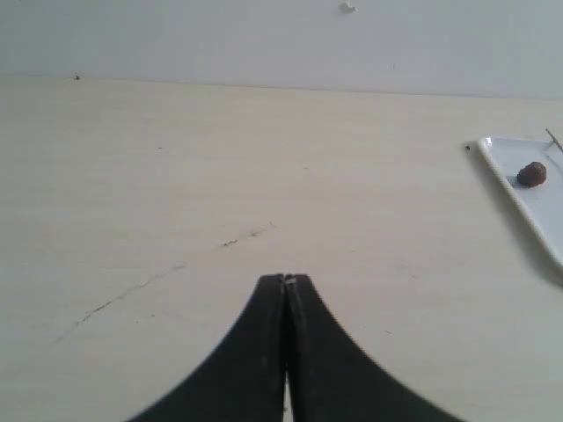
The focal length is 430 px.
the tray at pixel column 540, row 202 forward separation from the fingertips along the gripper's axis (inches): 12.9
the tray sideways distance from gripper (inches; positive means left): -10.8
